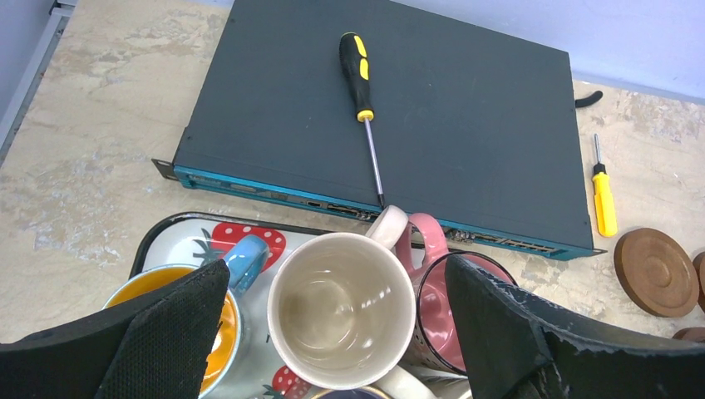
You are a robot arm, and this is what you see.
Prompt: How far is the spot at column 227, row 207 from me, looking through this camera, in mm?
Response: 361 millimetres

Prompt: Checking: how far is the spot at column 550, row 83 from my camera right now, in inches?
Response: 18.2 inches

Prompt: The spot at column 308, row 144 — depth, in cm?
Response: 35.9 centimetres

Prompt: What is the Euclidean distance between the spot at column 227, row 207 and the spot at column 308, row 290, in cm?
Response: 11.9 centimetres

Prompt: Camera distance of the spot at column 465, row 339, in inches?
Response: 4.9 inches

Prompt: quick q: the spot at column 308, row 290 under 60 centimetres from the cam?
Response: yes

